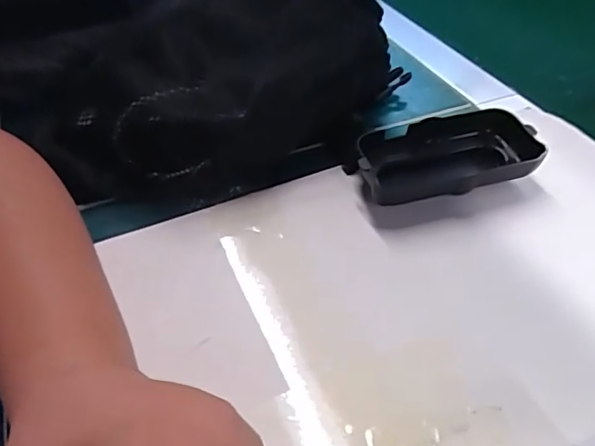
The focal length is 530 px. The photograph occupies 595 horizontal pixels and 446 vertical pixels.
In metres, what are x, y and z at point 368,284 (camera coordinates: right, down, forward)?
(0.040, 0.035, 0.303)

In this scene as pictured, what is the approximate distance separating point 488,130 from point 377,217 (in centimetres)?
9.6

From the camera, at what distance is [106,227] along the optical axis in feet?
1.030

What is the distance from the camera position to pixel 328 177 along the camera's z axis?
1.162 feet

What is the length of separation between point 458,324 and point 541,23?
40.82 inches

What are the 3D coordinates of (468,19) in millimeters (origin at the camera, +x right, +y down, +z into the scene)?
(377, -450, 1196)

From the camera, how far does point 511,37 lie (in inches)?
46.77

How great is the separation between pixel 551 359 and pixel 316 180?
168mm

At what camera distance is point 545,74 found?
1.235 metres

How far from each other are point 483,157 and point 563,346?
0.433 feet

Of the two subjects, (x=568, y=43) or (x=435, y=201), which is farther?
(x=568, y=43)

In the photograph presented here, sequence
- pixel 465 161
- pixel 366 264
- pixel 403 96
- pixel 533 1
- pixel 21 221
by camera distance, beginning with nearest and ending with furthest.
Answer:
pixel 21 221, pixel 366 264, pixel 465 161, pixel 403 96, pixel 533 1

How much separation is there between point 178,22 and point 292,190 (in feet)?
0.517

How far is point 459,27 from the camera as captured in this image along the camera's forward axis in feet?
3.762

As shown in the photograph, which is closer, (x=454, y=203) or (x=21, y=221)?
(x=21, y=221)

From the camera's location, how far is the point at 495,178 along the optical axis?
336 millimetres

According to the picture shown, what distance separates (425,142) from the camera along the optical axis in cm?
35.4

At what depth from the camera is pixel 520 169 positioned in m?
0.332

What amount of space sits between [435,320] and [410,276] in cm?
2.8

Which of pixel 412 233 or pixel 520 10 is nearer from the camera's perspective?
pixel 412 233

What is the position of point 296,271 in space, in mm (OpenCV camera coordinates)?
(-1, 29, 309)

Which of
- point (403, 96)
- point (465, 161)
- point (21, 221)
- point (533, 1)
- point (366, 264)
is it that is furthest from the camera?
point (533, 1)

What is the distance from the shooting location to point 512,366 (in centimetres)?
26.1
